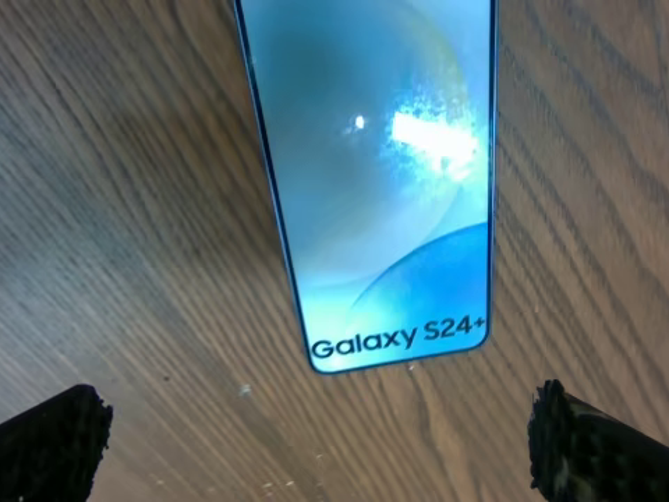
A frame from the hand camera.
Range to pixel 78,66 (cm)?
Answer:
13.4 centimetres
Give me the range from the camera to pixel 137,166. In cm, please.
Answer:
14.9 centimetres
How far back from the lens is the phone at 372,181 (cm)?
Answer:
15.1 centimetres
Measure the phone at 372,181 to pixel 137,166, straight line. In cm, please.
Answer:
7.9 centimetres
